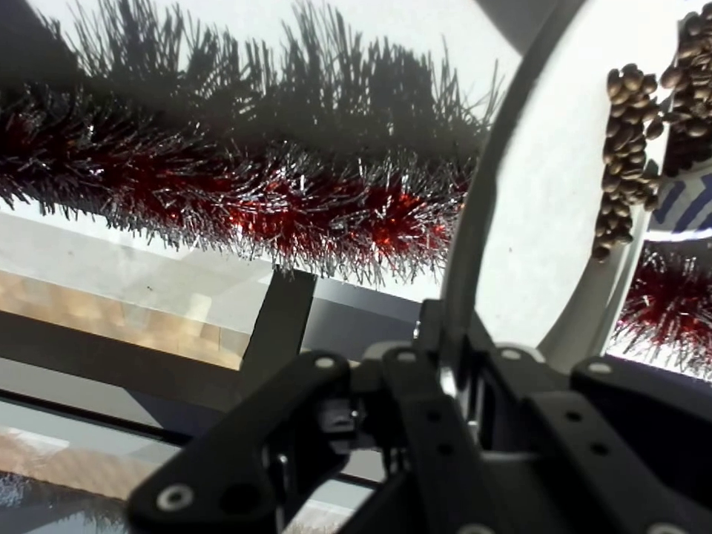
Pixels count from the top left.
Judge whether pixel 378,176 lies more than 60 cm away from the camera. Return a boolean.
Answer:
false
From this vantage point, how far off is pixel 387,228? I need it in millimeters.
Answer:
Depth: 346 mm.
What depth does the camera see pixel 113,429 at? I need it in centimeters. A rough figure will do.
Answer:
That's 50 cm.
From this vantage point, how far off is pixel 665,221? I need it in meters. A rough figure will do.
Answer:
Roughly 0.33 m from the viewpoint.
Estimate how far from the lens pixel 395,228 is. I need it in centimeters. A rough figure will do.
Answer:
35 cm, roughly.
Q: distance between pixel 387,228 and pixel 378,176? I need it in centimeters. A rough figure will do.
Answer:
It comes to 3 cm.
